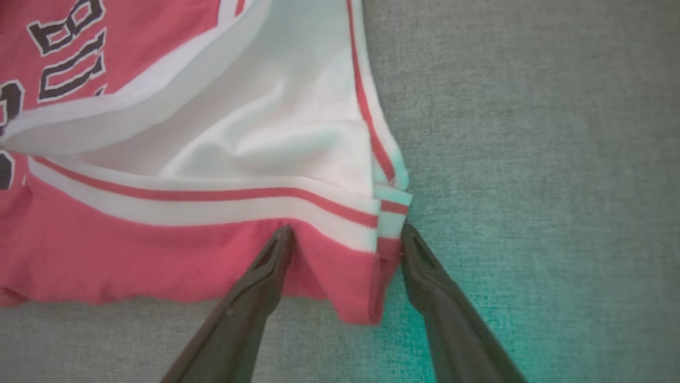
Prompt: Tell me how far into the scene point (601, 368) sits, measured from the camera. Round it.
Response: 8 cm

Prompt: Estimate the camera's range to point (237, 234). Round it.
Response: 10 cm

Prompt: What is the depth value of point (302, 24)? Round it.
Response: 10 cm

